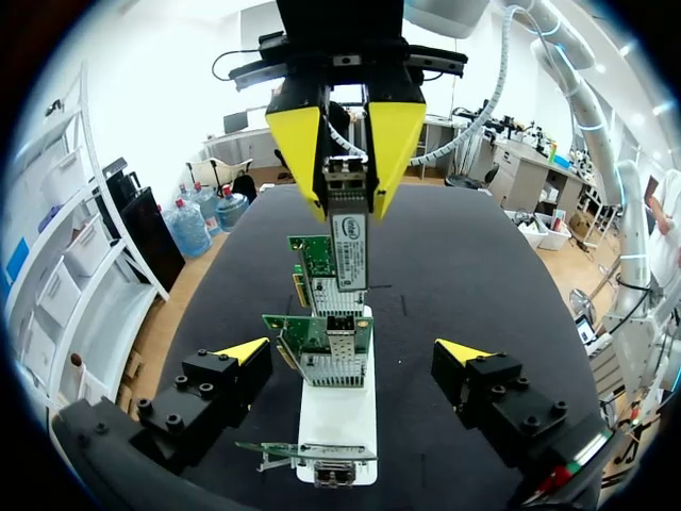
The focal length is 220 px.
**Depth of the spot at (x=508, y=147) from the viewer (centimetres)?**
137.0 cm

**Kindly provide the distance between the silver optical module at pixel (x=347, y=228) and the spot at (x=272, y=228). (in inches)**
15.0 in

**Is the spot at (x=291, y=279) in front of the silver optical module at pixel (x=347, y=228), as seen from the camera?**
no

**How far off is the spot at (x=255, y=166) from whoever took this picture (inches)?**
113.1 in

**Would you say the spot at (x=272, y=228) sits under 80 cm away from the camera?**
yes

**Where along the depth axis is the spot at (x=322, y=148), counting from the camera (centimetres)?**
10.0 cm

